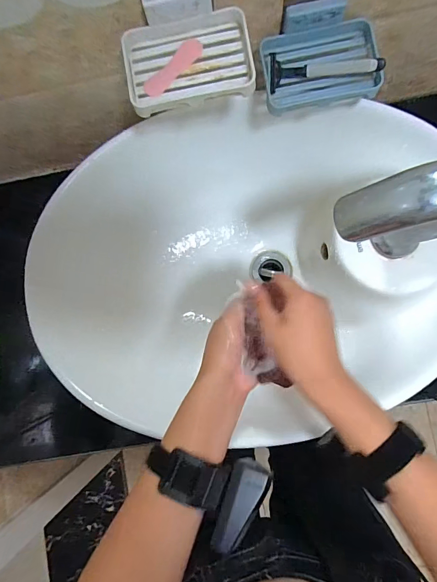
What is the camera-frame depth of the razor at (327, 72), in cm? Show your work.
Edges: (270, 66), (384, 69)
Real size parallel to the image plane ≈ 12.6 cm
Size in the image = √((384 − 270)² + (69 − 66)²) = 114 px
Focal length ≈ 360 px
Depth = focal length × real size / size in the image = 360 × 12.6 / 114 = 39.8 cm
